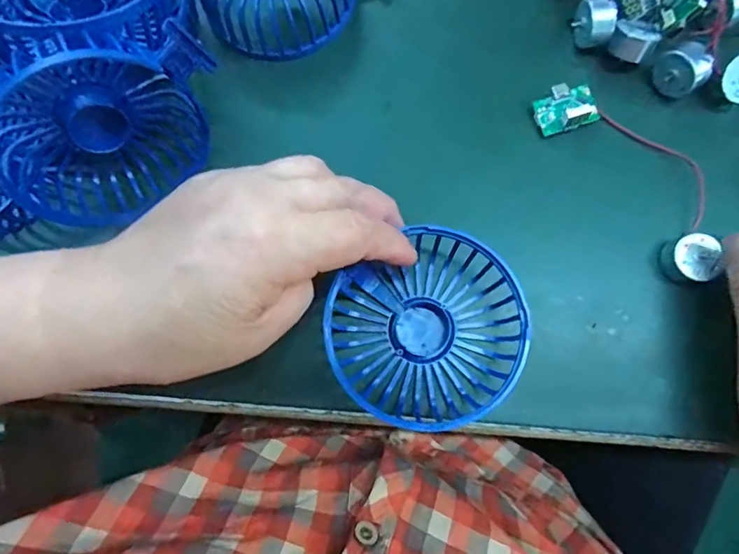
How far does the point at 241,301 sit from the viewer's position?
6.55 inches

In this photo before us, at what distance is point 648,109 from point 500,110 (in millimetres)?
83

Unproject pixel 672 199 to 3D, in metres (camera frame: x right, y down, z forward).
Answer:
(0.158, -0.040, 0.248)

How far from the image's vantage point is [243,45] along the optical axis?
265 mm

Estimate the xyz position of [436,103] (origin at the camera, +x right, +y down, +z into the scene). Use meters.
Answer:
(0.038, -0.099, 0.274)

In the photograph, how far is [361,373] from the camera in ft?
0.78

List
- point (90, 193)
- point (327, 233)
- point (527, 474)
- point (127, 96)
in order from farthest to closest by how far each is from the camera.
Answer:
point (527, 474), point (90, 193), point (127, 96), point (327, 233)

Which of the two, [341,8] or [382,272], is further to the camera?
[341,8]

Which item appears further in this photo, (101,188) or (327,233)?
(101,188)

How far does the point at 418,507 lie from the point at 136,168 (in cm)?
24.7

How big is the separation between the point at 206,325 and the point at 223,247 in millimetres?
28

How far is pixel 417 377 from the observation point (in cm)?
23.6

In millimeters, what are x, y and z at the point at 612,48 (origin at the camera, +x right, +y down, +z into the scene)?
(131, -123, 256)

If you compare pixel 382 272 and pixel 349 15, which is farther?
pixel 349 15

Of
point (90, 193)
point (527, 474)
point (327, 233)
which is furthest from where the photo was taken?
point (527, 474)

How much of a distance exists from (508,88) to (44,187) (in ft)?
0.83

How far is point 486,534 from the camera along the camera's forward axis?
263 millimetres

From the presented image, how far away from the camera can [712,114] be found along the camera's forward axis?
265mm

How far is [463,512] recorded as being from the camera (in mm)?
272

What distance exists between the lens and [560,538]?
29.7 centimetres

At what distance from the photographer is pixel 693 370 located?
0.773ft

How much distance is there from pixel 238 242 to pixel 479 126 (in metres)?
0.17

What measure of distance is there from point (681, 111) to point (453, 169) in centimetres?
13.1
